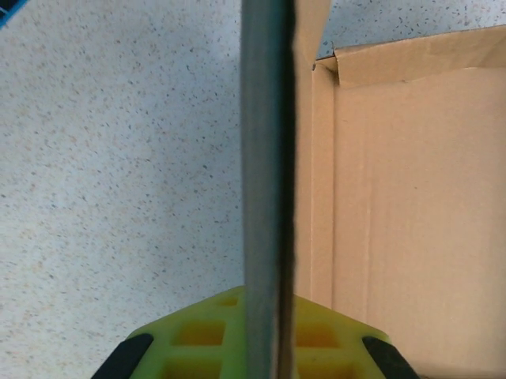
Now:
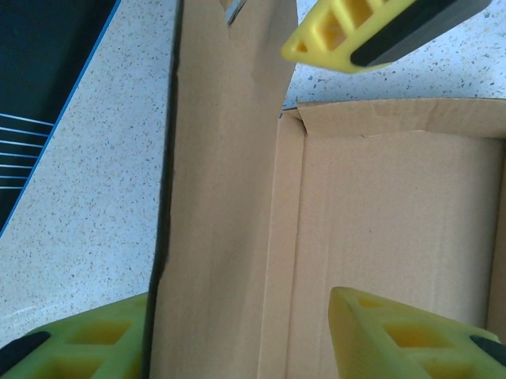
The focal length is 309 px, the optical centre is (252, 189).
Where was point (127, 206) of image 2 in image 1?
[94, 128]
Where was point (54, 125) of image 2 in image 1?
[7, 11]
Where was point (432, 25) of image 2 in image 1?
moved
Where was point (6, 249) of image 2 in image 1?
out of view
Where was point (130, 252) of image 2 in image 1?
[88, 180]
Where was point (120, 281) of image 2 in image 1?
[68, 210]
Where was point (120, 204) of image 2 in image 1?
[86, 124]
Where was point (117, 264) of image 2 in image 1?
[68, 191]
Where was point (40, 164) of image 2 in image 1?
out of view
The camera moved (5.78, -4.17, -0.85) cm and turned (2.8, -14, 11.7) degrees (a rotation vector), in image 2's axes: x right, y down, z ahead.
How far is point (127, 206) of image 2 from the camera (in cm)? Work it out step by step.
Same point in image 1: (94, 128)
Lens distortion: small
Corrected for the turn = (94, 128) rotated by (-2.8, 14, -11.7) degrees = (174, 171)
Parallax in x = 174 - 127 = 47 px
Pixels from centre = 174 - 252 = -78 px
Depth = (focal length * move right - pixels from centre * move ahead) / parallax = (309 * 5.78 - (-78) * (-0.85)) / 47 = (1786.02 - 66.3) / 47 = 1719.72 / 47 = 36.6 cm
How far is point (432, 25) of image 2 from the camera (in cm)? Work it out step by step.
Same point in image 1: it moved, so can't triangulate
Depth by eye ≈ 8.1 cm
